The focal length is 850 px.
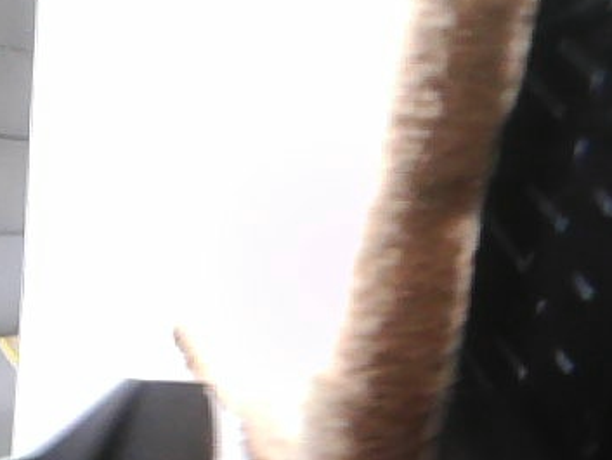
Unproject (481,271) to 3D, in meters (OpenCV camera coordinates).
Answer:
(0.031, 0.007, 0.151)

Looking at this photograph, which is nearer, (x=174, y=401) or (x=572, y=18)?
(x=174, y=401)

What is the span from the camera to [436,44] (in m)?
0.09

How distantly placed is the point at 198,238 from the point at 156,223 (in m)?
0.26

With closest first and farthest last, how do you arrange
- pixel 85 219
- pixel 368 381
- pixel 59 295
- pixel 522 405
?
pixel 368 381 < pixel 522 405 < pixel 85 219 < pixel 59 295

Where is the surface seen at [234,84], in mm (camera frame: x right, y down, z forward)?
(-10, -21, 127)

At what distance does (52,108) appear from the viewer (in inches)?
19.98

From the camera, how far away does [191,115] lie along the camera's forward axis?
141 mm

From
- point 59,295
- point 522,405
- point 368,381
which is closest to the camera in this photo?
point 368,381

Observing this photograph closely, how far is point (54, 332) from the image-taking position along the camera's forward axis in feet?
1.68

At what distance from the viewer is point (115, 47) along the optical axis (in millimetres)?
425

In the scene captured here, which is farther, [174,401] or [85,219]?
[85,219]

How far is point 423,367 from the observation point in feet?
0.31

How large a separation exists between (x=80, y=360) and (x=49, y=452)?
0.40 m

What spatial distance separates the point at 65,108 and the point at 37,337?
149 millimetres

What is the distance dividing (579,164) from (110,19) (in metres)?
0.34

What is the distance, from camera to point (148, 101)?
1.300 feet

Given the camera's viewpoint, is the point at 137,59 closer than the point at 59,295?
Yes

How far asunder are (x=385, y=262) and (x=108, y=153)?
1.201 ft

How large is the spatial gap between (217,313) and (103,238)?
1.097 ft

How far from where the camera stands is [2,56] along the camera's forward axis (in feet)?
3.33

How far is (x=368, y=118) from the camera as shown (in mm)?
94

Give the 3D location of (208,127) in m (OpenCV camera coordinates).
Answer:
(-0.015, -0.016, 0.134)
